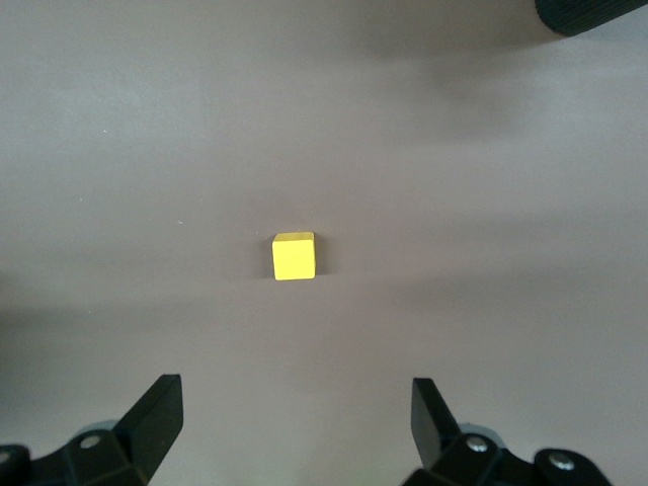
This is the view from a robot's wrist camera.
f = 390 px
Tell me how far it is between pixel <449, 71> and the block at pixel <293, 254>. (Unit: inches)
They're about 11.6 inches apart.
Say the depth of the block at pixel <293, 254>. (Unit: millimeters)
The depth is 478 millimeters.
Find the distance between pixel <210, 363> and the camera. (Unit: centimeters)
It's roughly 57.1 centimeters from the lens.
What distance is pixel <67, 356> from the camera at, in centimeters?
Depth: 56.6 centimeters.
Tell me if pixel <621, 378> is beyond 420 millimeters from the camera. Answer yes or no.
Yes
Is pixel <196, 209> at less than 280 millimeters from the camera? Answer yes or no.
No
